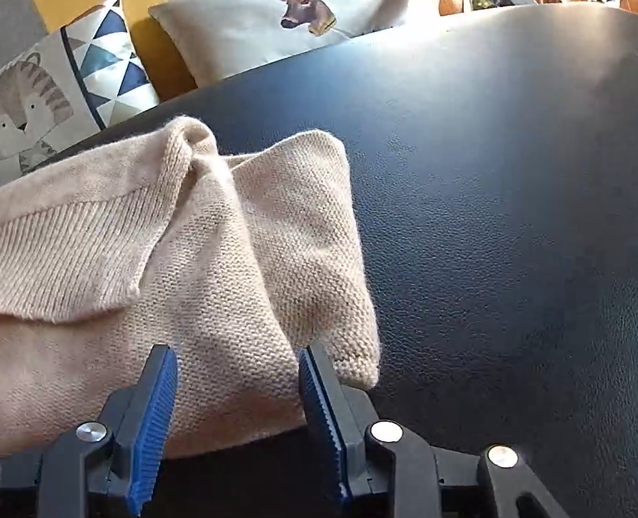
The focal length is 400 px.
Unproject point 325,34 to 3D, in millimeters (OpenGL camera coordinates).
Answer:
(30, 408, -658)

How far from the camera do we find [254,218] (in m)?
0.180

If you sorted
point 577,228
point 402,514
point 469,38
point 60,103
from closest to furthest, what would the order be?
point 402,514 → point 577,228 → point 469,38 → point 60,103

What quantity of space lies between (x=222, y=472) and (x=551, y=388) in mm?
129

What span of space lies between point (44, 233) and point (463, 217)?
0.221 meters

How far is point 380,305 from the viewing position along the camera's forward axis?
0.171 metres

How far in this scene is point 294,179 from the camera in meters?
0.187

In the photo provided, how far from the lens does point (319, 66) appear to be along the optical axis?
331 mm

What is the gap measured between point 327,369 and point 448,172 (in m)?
0.149

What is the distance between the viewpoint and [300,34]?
0.648 meters

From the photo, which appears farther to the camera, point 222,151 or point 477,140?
point 222,151

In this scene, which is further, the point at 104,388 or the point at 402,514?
the point at 104,388

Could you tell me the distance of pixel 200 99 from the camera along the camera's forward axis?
345mm

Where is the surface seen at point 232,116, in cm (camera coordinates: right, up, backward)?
(-6.7, 11.6, -30.7)

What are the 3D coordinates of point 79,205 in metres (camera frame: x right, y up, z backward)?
(-0.129, 0.030, -0.191)

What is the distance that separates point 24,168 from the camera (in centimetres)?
65.4

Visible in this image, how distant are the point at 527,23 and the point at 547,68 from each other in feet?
0.374

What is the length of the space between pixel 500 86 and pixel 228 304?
25.3cm

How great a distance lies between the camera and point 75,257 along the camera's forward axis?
0.171 meters

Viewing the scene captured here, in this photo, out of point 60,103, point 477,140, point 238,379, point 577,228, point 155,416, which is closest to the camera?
point 155,416

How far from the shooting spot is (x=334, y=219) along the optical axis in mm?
171

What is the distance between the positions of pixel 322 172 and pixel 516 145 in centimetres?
12.6
